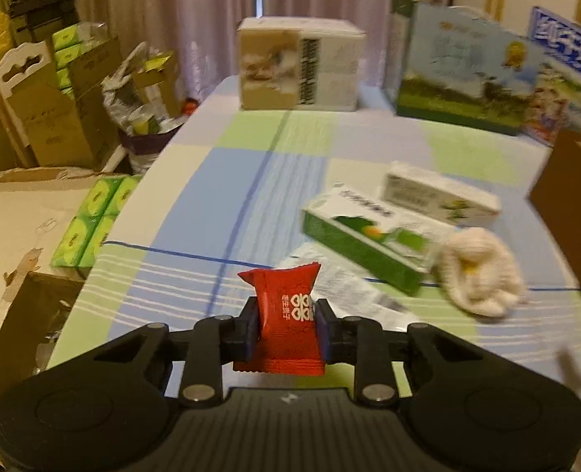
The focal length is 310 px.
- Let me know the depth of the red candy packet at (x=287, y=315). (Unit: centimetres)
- about 13.9 centimetres
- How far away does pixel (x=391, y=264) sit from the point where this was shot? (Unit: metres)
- about 0.230 metres
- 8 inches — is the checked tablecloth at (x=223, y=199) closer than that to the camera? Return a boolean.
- false
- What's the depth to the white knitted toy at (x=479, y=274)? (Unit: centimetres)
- about 20.6 centimetres
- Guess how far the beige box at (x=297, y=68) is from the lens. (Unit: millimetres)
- about 395 millimetres
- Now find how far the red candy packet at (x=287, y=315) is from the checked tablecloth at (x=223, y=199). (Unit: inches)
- about 7.7 inches
